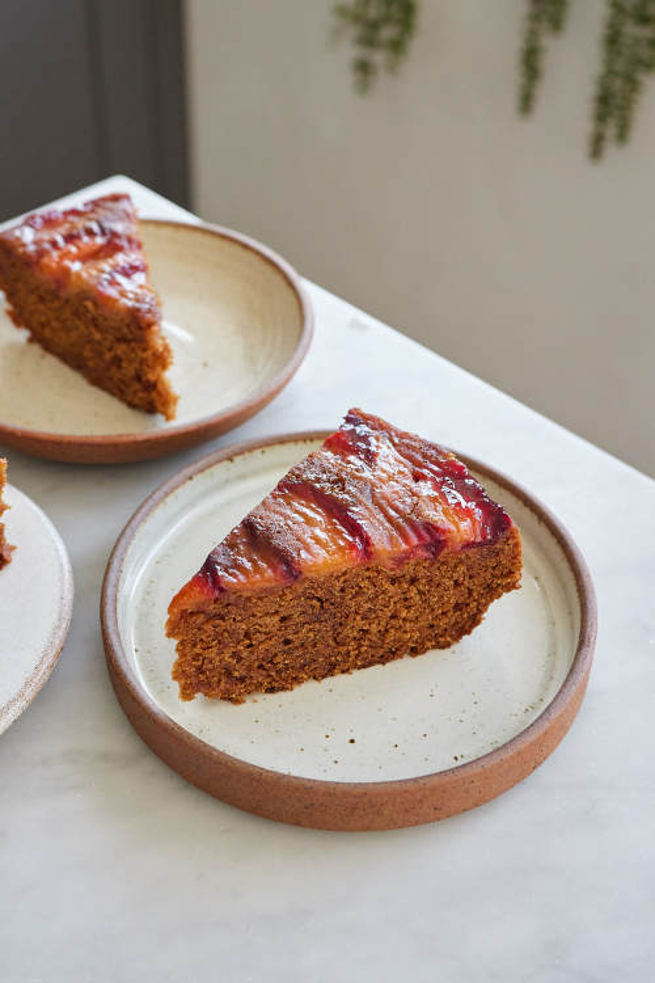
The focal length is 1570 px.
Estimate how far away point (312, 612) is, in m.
0.58
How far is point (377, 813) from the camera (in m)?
0.53
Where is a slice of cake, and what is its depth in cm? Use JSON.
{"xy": [345, 566], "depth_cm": 56.7}
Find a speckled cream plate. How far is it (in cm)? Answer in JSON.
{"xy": [362, 713], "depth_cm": 57.0}
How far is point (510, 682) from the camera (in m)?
0.58
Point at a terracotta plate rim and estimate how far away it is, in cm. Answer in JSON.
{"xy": [347, 796], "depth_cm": 52.6}
